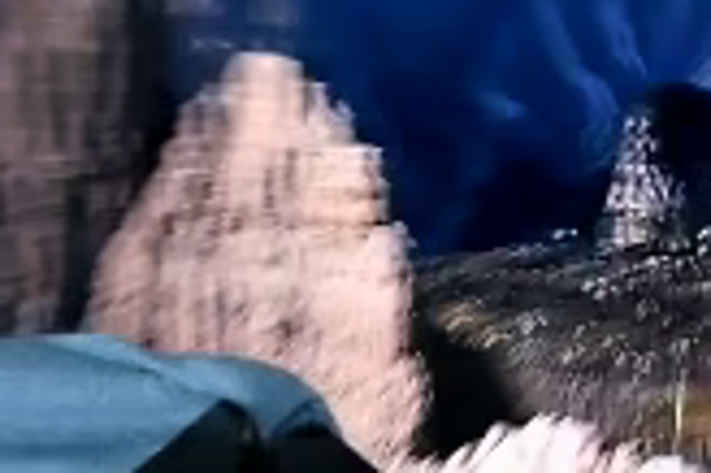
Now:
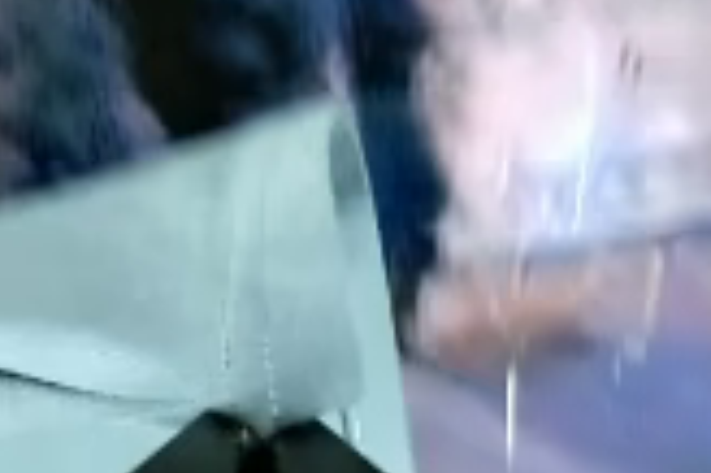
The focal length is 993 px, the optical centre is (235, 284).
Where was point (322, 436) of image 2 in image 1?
on the gripper
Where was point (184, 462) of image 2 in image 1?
on the gripper
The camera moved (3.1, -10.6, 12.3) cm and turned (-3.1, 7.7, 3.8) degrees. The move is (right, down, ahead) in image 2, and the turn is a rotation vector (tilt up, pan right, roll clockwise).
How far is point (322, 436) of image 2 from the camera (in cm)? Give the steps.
Match in image 1: it moves with the camera, so can't triangulate
Depth ~ 17.1 cm
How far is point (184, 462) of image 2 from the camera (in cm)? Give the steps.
Match in image 1: it moves with the camera, so can't triangulate
Depth ~ 16.2 cm
